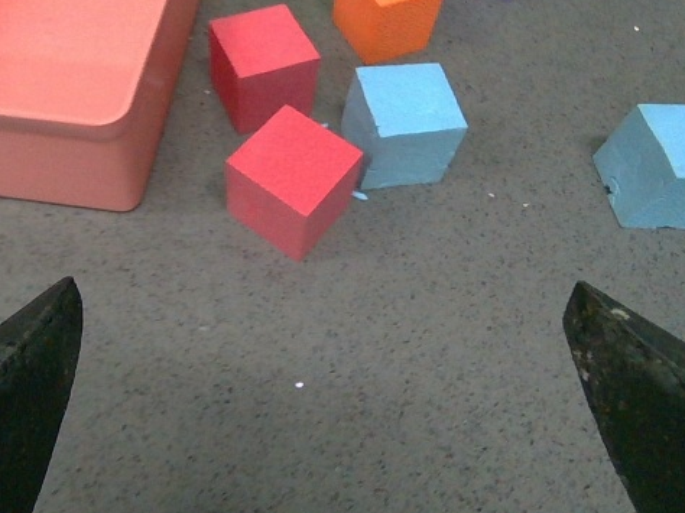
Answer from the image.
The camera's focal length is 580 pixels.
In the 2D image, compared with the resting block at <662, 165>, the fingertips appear lower.
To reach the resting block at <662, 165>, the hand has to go right.
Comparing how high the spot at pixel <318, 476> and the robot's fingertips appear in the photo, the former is lower.
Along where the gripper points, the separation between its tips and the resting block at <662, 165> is 24.0 centimeters.
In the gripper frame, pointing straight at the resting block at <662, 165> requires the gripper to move down.
